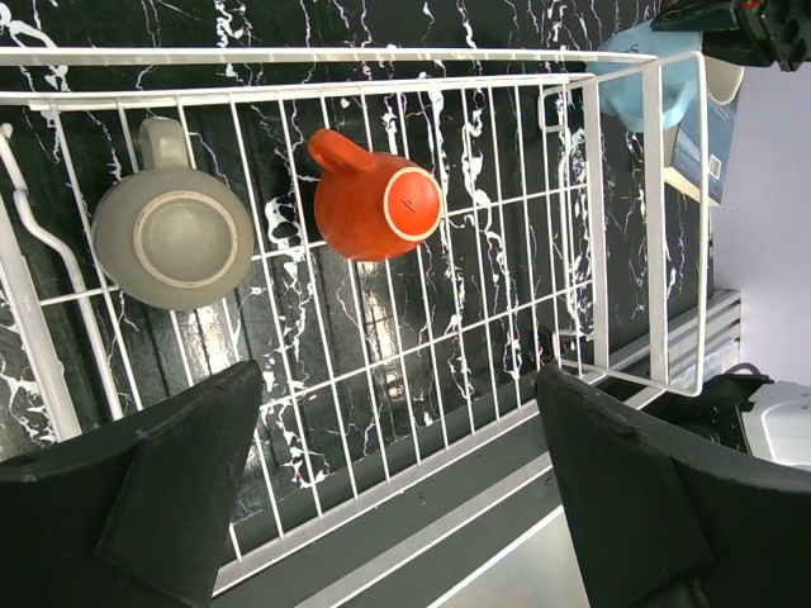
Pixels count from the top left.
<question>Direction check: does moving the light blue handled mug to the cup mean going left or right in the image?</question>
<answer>Left.</answer>
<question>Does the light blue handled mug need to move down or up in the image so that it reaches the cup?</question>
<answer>Down.</answer>
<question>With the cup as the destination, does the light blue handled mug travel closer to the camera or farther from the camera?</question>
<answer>Closer.</answer>
